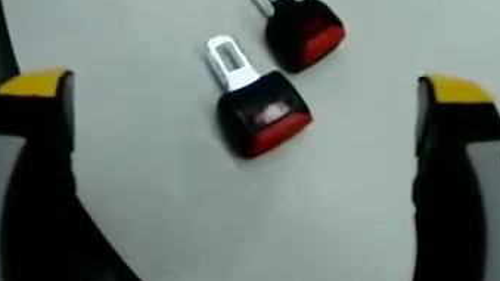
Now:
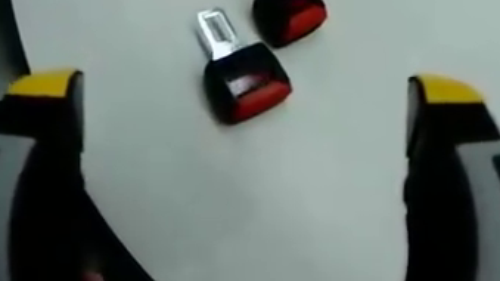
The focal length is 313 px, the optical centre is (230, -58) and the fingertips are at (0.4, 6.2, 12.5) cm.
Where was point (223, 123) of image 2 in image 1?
[241, 157]
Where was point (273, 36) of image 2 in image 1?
[289, 61]
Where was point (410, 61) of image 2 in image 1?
[423, 67]
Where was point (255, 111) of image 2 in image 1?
[274, 143]
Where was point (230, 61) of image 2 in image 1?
[246, 92]
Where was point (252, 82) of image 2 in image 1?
[270, 113]
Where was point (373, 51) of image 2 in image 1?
[393, 66]
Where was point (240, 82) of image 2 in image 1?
[256, 114]
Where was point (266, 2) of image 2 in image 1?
[279, 24]
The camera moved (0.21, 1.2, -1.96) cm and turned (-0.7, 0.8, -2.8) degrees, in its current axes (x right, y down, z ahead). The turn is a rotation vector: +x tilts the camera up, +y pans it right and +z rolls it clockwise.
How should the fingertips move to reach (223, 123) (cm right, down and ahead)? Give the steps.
Same point in image 1: (241, 157)
Lens distortion: too large to triangulate
Estimated depth ~ 18.8 cm
Right of the camera ~ -0.5 cm
Down from the camera ~ 12.3 cm
From the fingertips = (right, down, depth) - fingertips = (-0.5, 12.3, 18.8) - (0.4, 6.2, 12.5) = (-0.9, 6.1, 6.3) cm
Between the fingers? no
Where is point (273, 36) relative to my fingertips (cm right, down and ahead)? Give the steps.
Same point in image 1: (289, 61)
Lens distortion: too large to triangulate
Estimated depth ~ 23.3 cm
Right of the camera ~ 3.3 cm
Down from the camera ~ 7.2 cm
From the fingertips = (right, down, depth) - fingertips = (3.3, 7.2, 23.3) - (0.4, 6.2, 12.5) = (2.9, 1.0, 10.8) cm
Between the fingers? no
